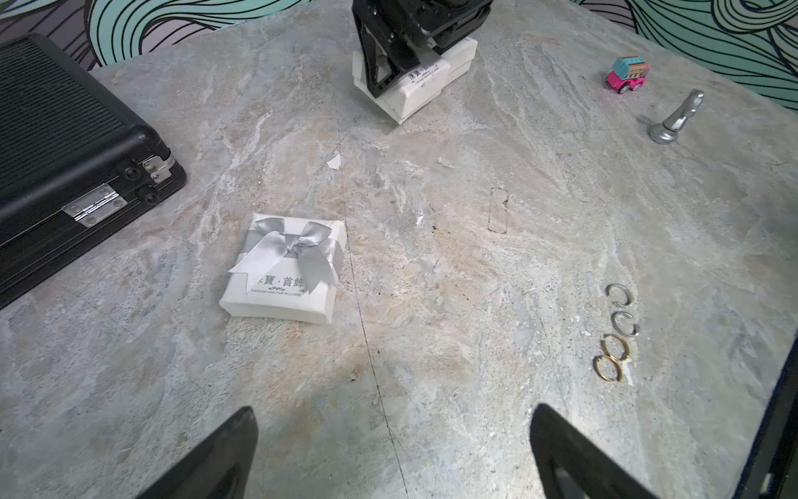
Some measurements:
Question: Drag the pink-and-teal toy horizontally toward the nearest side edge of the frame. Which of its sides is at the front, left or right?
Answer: Right

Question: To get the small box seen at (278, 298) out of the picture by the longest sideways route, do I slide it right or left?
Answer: Right

